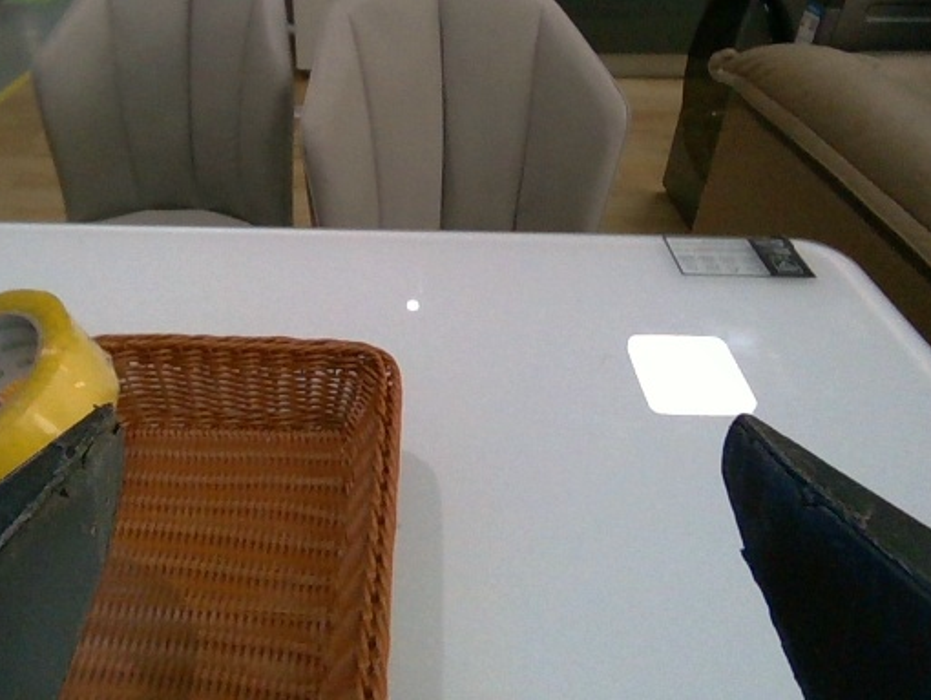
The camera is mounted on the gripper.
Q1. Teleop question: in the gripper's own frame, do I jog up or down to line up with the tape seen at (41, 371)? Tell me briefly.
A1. Go down.

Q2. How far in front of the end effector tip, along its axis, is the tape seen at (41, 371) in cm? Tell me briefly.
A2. Roughly 20.8 centimetres ahead of the tips.

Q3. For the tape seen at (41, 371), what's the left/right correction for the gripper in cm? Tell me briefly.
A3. Roughly 16.8 centimetres left.

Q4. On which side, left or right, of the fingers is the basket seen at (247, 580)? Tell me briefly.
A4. Looks like left.

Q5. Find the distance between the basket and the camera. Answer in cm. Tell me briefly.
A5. I'd estimate 44.2 centimetres.

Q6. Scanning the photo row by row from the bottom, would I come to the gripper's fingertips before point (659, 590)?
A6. No.

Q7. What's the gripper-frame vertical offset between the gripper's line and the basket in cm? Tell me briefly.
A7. Just 31.5 centimetres down.

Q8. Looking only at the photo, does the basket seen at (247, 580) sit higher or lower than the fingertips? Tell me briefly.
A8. The basket seen at (247, 580) is lower in the photo.

